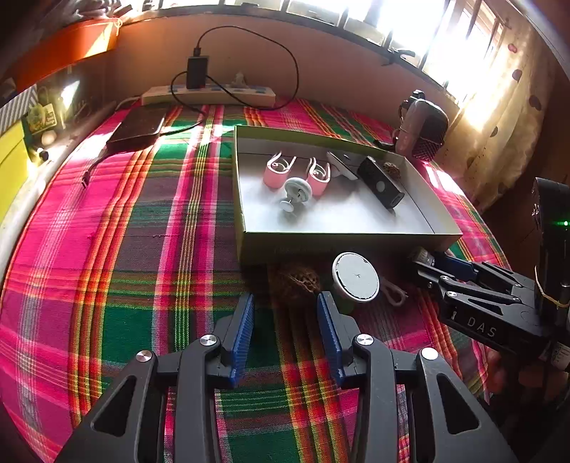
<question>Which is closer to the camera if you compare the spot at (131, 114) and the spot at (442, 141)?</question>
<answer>the spot at (131, 114)</answer>
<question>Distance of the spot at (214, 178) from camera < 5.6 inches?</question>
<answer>no</answer>
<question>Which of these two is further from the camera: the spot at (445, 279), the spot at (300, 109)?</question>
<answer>the spot at (300, 109)</answer>
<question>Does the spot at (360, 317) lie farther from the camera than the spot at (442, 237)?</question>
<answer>no</answer>
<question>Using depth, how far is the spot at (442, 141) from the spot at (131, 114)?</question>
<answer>about 22.6 inches</answer>
